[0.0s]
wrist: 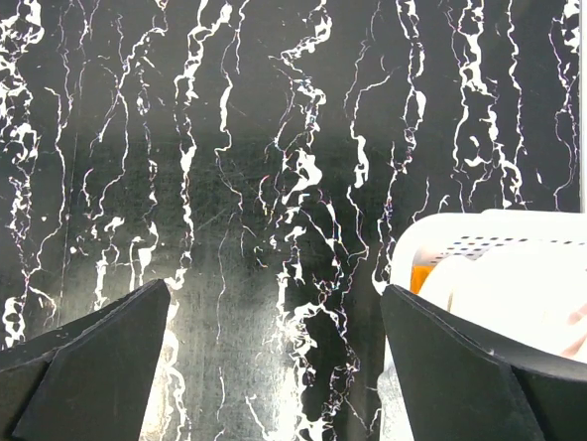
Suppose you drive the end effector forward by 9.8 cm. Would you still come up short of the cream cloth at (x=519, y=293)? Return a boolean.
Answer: False
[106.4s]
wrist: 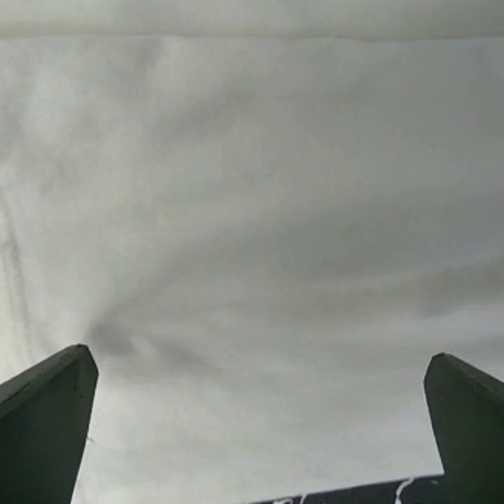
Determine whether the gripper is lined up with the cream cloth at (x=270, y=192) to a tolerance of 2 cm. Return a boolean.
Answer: False
